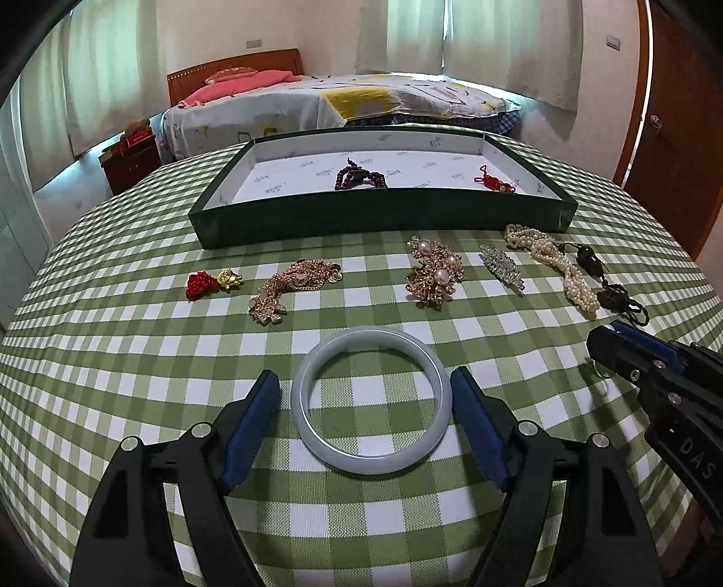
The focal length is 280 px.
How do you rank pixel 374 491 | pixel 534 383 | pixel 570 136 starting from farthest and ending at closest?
pixel 570 136 > pixel 534 383 > pixel 374 491

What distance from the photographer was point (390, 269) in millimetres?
175

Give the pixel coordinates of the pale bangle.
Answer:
(371, 402)

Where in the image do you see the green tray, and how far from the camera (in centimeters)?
(384, 212), 18.9 centimeters

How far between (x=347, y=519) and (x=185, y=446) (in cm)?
6.5

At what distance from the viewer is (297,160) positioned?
1.033ft

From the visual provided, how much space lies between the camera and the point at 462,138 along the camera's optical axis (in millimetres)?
330

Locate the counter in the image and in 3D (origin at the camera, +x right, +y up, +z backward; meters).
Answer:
(136, 361), at (-0.141, -0.037, -0.124)

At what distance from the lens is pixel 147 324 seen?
0.144 m

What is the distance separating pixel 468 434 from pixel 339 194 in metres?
0.157

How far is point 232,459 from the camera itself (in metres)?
0.064

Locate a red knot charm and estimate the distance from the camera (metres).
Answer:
[495,181], 0.255 metres

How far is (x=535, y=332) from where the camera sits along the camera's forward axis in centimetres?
14.0

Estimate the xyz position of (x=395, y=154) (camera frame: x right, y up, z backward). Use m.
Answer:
(0.040, 0.193, -0.325)

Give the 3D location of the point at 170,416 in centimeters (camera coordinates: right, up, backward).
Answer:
(-9.8, -5.8, -10.5)

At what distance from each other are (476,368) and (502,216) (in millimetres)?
137

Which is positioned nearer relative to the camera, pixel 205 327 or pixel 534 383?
pixel 534 383

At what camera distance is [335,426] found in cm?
10.9

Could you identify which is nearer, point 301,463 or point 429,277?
point 301,463

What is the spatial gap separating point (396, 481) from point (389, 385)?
0.044 meters

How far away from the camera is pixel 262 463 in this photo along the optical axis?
3.75 inches
